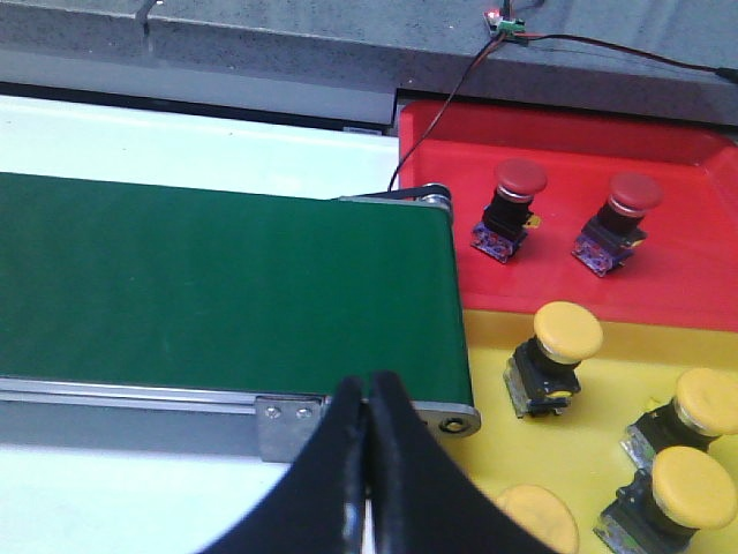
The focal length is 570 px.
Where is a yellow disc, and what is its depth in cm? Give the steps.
Location: (706, 391)
Edges: (706, 368), (706, 433)
Span in pixels = 433 − 368 = 65 px
Physical span ≈ 3.5 cm
Depth = focal length × physical span / span in pixels = 570 × 3.5 / 65 = 30.7 cm
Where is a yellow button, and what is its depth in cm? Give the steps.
Location: (695, 493)
Edges: (694, 449), (694, 528)
Span in pixels = 528 − 449 = 79 px
Physical span ≈ 3.6 cm
Depth = focal length × physical span / span in pixels = 570 × 3.6 / 79 = 26.0 cm
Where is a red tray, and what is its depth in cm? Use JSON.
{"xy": [677, 282], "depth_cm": 45.2}
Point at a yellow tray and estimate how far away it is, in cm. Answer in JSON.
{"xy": [570, 455], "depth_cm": 34.5}
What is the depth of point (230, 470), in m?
0.324
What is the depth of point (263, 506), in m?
0.070
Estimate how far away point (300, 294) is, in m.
0.326
